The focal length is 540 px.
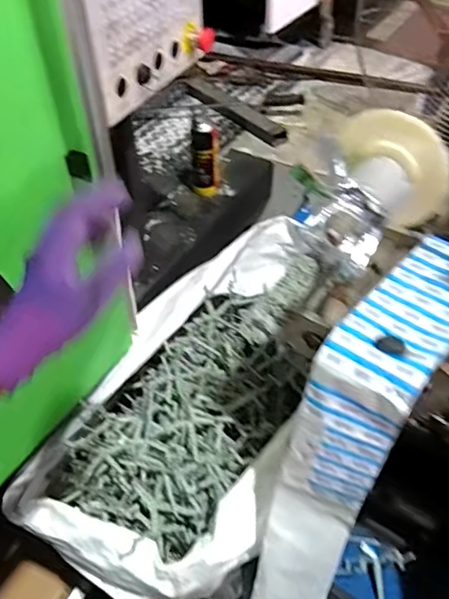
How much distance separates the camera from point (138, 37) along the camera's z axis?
2.500 feet

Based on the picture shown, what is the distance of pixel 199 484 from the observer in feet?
2.81

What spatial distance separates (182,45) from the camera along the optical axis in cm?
88.2

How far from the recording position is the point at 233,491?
0.83 m

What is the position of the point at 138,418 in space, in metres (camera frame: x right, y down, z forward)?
(-0.156, 0.214, 0.966)

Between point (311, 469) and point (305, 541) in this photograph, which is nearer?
point (311, 469)

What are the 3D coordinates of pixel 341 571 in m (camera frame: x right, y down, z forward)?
(0.196, 0.454, 0.901)

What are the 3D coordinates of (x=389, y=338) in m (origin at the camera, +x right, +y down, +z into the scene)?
(0.182, 0.043, 0.594)

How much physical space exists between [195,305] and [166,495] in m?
0.36

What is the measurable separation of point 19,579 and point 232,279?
85.9cm

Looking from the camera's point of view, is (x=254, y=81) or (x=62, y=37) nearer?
(x=62, y=37)

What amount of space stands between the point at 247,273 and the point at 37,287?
0.77 metres

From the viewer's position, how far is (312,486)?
27.93 inches

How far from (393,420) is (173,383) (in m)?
0.48

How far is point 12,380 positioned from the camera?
0.43m

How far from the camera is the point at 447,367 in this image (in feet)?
1.87

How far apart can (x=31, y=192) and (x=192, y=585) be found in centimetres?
60.2

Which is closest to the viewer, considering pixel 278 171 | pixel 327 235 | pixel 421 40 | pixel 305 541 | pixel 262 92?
pixel 327 235

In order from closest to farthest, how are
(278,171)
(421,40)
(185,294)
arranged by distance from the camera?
(185,294)
(278,171)
(421,40)

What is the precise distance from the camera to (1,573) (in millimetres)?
1242

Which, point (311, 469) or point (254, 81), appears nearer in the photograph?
point (311, 469)

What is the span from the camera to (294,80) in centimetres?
177.1

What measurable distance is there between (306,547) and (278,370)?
334 millimetres
